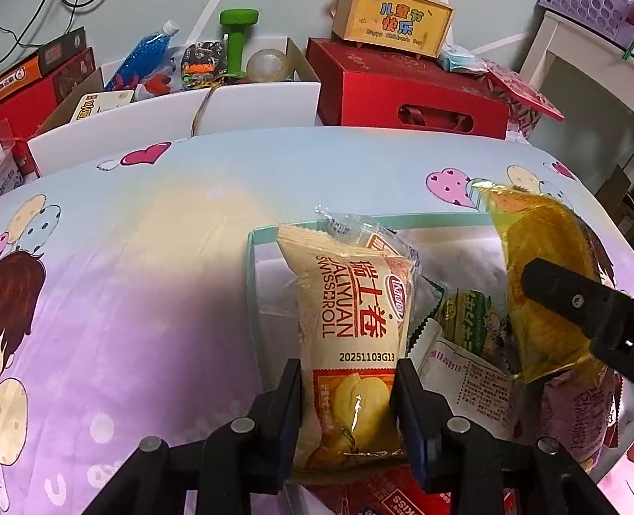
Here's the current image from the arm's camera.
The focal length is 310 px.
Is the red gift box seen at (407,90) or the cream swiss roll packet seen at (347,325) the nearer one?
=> The cream swiss roll packet
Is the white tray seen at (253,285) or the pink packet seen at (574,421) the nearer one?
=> The pink packet
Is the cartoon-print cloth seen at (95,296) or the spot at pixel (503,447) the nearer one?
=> The spot at pixel (503,447)
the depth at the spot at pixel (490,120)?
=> About 46 cm
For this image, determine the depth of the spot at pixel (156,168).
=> About 27 cm
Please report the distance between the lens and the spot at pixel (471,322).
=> About 17 cm
